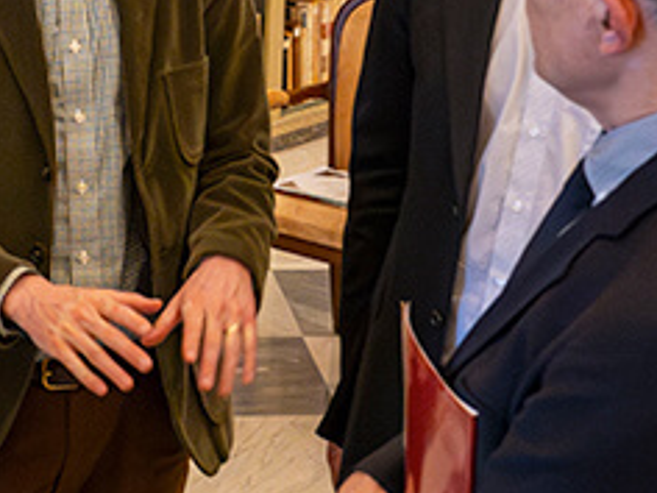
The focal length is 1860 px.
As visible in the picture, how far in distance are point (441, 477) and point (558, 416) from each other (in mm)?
231

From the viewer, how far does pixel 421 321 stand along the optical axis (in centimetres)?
220

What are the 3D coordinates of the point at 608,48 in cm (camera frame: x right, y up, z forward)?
(21, 15, 143)

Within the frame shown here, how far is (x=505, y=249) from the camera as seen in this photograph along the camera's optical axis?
82.9 inches

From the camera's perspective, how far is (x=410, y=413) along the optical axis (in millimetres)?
1658

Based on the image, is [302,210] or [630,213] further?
[302,210]

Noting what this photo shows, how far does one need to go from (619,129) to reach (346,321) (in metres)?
0.98

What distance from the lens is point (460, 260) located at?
7.11 feet

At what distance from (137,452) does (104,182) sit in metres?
0.38

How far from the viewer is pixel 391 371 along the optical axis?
230cm

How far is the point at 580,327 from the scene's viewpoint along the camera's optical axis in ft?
4.59

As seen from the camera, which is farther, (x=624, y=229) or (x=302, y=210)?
(x=302, y=210)

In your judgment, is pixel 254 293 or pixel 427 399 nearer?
pixel 427 399

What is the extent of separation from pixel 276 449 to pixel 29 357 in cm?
215

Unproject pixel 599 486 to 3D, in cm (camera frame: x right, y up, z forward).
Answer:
(19, -17, 138)

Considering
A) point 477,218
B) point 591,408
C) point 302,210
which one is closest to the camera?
point 591,408

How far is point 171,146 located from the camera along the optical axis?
7.90 ft

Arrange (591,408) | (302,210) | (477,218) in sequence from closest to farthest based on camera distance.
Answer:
(591,408) < (477,218) < (302,210)

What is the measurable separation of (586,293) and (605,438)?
0.12m

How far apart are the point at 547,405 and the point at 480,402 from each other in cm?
13

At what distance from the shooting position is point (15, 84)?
2.30 m

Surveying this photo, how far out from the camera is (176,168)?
2.42 m

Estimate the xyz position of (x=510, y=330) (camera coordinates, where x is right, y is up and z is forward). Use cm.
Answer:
(15, -7, 153)
